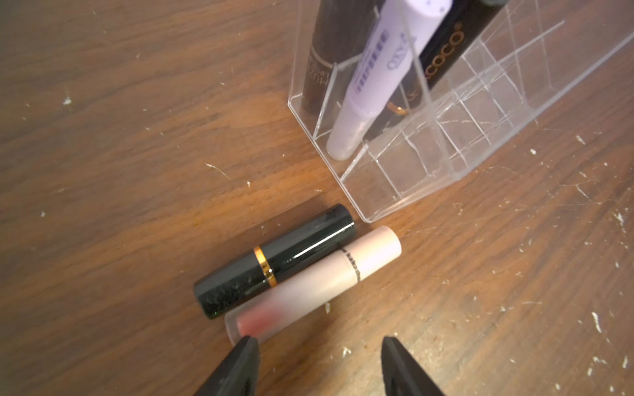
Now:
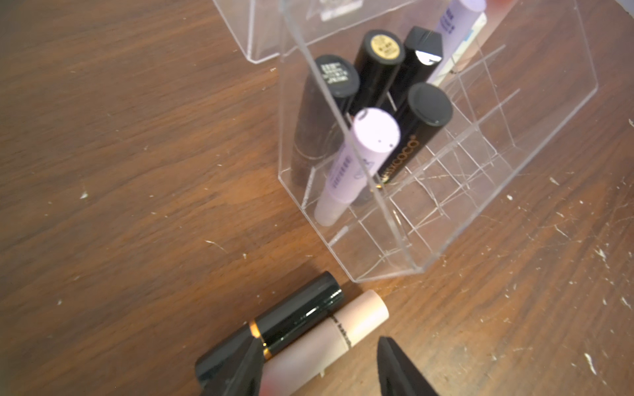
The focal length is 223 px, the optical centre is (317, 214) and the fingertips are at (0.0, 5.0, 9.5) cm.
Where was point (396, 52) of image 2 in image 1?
out of view
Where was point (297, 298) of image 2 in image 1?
[306, 227]
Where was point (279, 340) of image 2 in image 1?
[286, 269]
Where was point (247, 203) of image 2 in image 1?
[253, 129]
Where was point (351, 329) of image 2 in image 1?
[363, 262]
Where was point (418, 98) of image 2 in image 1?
out of view
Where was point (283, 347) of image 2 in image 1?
[289, 275]
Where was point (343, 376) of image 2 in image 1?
[349, 313]
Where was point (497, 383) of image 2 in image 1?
[504, 333]
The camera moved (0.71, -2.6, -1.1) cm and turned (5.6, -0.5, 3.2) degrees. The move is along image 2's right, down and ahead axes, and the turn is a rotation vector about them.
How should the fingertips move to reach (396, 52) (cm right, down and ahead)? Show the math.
Match in image 1: out of view, so can't triangulate
Estimated depth ≈ 9.9 cm
Right of the camera ≈ 3.5 cm
Down from the camera ≈ -6.8 cm
From the fingertips = (right, down, depth) − fingertips = (3.5, -6.8, 9.9) − (0.0, 5.0, 9.5) = (3.5, -11.8, 0.4) cm
Would closing now pinch that exact spot? no
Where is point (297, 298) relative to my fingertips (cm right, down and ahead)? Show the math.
Match in image 1: (306, 227)
Lens distortion: small, but non-square pixels can throw off triangulation
Estimated depth ≈ 12.3 cm
Right of the camera ≈ -1.1 cm
Down from the camera ≈ 4.3 cm
From the fingertips = (right, down, depth) − fingertips = (-1.1, 4.3, 12.3) − (0.0, 5.0, 9.5) = (-1.1, -0.7, 2.8) cm
Would closing now pinch that exact spot? no
